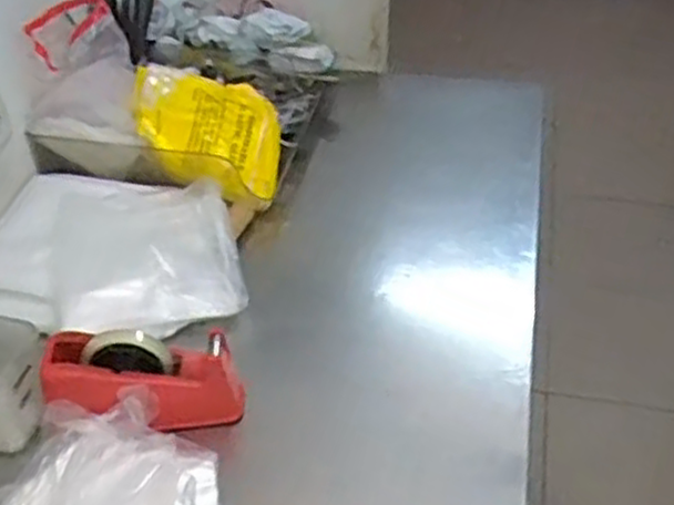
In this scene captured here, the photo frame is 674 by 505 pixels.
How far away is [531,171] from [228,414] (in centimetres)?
57.7

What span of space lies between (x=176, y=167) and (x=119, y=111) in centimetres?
10.6

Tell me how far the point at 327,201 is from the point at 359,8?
0.331m

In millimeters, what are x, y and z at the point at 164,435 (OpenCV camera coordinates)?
(-174, 186, 828)

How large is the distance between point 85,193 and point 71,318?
200 mm

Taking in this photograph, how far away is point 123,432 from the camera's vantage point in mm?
780

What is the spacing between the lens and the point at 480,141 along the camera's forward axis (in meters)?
1.297

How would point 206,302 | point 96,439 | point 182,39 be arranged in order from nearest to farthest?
1. point 96,439
2. point 206,302
3. point 182,39

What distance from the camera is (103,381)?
2.641ft

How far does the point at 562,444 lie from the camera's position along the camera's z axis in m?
1.870

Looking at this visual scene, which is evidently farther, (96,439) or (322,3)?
(322,3)

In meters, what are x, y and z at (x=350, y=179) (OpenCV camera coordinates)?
(0.022, -0.115, 1.302)

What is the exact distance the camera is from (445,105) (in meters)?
1.344

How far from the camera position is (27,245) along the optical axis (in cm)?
101.8

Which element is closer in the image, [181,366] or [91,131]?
[181,366]

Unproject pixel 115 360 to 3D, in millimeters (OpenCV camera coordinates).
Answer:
(-221, 108, 817)

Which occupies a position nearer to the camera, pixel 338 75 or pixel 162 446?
pixel 162 446

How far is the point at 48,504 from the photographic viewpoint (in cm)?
75.8

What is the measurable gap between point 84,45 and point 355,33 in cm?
47.7

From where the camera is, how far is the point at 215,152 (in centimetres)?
111.5

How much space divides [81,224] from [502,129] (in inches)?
25.53

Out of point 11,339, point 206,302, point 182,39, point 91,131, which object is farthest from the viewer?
point 182,39

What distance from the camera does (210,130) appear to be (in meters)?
1.115
